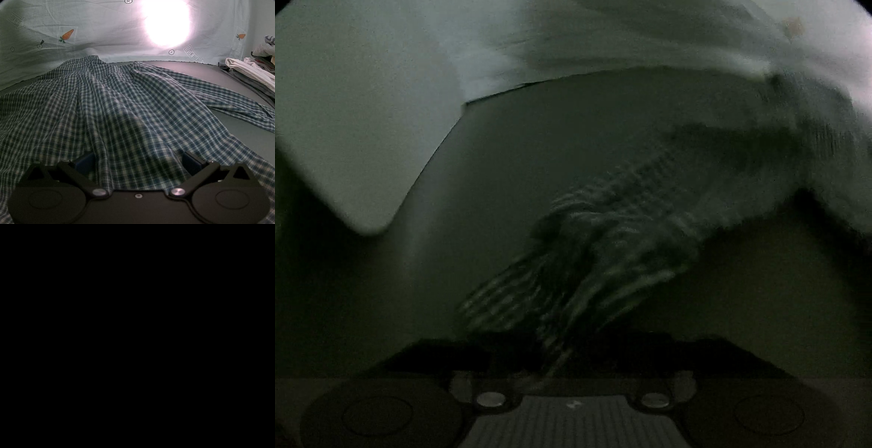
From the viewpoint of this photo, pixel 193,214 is 3.8 cm away.
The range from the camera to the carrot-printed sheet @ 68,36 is 41.8 cm.
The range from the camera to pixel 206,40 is 53.2 cm.
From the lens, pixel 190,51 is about 55.6 cm away.
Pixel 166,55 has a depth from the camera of 55.3 cm.
